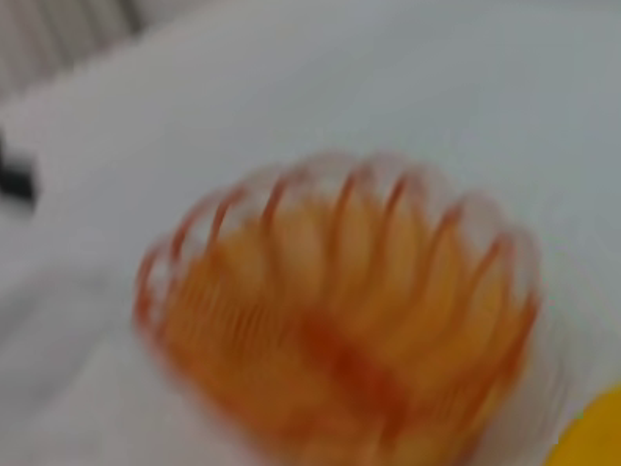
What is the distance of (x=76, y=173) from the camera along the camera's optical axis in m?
0.677

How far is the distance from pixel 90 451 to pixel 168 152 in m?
0.300

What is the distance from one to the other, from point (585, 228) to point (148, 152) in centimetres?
34.1

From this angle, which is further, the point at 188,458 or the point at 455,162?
the point at 455,162

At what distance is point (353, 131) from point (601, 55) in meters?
0.164

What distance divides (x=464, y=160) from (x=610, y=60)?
135 mm

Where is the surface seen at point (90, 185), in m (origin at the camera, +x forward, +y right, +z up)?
(0.647, -0.145, 0.031)

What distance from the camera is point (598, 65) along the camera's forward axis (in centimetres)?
58.2

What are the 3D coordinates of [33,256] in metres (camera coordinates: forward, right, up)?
(0.576, -0.161, -0.014)

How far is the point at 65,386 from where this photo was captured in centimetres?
44.2

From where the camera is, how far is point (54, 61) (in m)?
1.594

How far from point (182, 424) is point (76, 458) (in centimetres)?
4.4

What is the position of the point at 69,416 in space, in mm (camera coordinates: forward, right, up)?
(419, -103, -79)

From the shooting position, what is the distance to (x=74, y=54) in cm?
160.4

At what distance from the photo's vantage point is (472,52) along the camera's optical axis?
2.174ft

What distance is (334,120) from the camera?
623mm

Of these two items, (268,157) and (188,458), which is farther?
(268,157)

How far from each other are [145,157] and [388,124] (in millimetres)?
177

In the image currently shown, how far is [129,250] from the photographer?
54.5cm

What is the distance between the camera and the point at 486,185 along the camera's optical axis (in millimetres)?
490

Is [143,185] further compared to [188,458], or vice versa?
[143,185]
